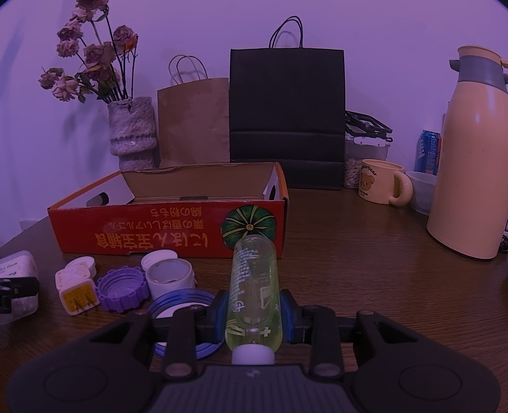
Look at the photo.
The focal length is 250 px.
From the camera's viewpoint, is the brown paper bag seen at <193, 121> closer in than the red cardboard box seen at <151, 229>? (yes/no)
no
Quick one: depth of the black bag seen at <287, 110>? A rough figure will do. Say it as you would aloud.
fifty-two centimetres
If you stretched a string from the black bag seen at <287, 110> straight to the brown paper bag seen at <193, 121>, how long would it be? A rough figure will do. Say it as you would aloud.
twenty-four centimetres
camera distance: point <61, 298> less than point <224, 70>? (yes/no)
yes
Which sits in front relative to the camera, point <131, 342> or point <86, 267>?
point <131, 342>
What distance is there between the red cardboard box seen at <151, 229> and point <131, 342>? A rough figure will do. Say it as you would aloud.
twenty-three centimetres
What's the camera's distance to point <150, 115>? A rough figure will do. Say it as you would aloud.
sixty-one centimetres
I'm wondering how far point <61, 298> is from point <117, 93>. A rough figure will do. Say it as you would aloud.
fifty-five centimetres
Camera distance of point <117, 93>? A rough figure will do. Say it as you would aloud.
fifty-four centimetres
